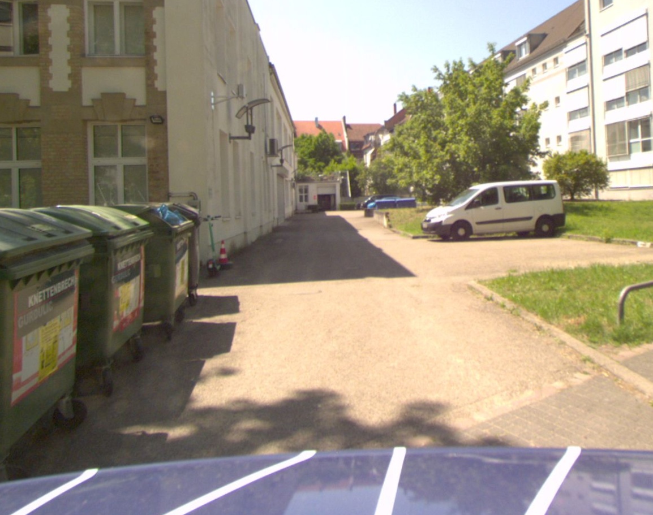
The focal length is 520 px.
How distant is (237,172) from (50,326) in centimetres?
1303

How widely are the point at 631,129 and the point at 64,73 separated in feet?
102

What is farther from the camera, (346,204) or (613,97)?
(346,204)

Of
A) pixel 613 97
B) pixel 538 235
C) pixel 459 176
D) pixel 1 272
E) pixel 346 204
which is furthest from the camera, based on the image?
pixel 346 204

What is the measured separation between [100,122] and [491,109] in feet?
72.3

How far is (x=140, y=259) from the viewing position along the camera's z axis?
16.9 feet

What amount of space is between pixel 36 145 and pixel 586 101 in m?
33.5

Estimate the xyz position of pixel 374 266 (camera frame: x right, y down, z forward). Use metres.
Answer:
(1.18, 0.18, 11.76)

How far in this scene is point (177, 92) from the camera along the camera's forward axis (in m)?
11.3

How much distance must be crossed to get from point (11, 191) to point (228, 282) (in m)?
5.31

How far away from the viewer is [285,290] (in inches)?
363

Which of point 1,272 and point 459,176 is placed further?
point 459,176

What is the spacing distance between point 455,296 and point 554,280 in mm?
1535

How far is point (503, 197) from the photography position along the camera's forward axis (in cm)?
1626

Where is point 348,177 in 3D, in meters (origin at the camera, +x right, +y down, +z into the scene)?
(3.81, -11.86, 75.67)

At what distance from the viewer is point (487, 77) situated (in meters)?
27.1

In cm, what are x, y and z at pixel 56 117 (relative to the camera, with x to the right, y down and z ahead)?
(-553, -298, 1147)

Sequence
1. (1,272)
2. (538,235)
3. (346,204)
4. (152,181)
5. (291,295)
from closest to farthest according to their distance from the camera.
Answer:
1. (1,272)
2. (291,295)
3. (152,181)
4. (538,235)
5. (346,204)

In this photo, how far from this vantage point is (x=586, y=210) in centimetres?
2265

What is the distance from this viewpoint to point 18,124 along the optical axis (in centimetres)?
1145

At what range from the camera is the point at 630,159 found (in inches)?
1171

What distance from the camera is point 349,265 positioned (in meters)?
12.1
